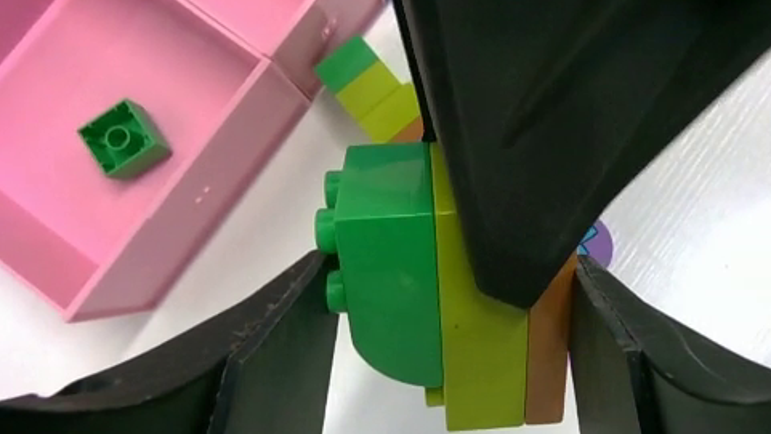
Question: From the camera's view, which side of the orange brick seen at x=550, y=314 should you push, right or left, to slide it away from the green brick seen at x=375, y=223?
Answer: left

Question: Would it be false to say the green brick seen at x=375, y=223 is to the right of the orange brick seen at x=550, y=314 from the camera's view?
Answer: yes

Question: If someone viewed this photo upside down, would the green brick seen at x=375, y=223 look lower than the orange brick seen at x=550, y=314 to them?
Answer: yes

